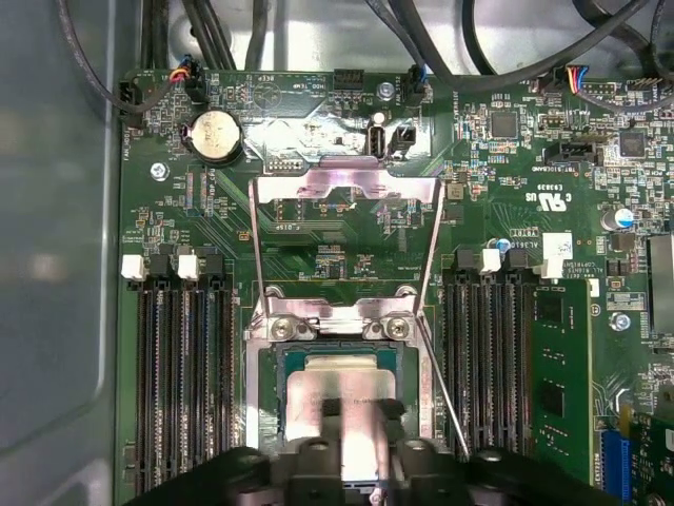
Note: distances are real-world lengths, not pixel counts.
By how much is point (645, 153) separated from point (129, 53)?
0.231 meters

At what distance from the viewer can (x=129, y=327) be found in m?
0.167

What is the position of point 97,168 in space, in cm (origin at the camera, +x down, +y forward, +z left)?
(-3.4, 15.9, 9.1)

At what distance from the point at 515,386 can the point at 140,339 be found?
154 mm

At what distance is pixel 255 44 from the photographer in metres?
0.192

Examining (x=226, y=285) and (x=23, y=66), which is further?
(x=226, y=285)

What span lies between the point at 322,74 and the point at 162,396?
0.149m

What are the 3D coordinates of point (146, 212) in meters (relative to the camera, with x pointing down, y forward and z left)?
(-0.019, 0.172, 0.077)

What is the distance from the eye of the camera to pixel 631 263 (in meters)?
0.179

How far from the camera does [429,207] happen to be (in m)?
0.172

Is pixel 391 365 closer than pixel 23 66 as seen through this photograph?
No

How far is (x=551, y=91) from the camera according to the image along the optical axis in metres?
0.181

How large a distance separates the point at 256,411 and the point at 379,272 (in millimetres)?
75

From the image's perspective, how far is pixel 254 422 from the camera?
0.167 m

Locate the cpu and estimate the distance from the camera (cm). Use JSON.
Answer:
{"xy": [337, 382], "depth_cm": 16.3}

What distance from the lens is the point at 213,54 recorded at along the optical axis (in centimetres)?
18.6

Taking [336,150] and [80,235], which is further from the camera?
[336,150]

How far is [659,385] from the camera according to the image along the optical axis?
17.7 centimetres
